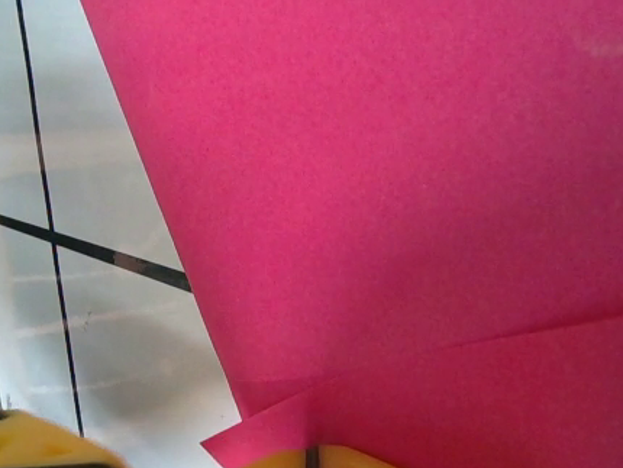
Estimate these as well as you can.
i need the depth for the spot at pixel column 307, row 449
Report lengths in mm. approx. 87mm
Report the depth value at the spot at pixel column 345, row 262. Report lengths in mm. approx. 82mm
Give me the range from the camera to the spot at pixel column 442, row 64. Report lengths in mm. approx. 67mm
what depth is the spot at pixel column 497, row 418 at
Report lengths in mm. approx. 66mm
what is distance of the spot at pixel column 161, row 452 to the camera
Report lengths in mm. approx. 140mm
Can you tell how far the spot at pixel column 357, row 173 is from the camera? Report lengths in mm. approx. 78mm
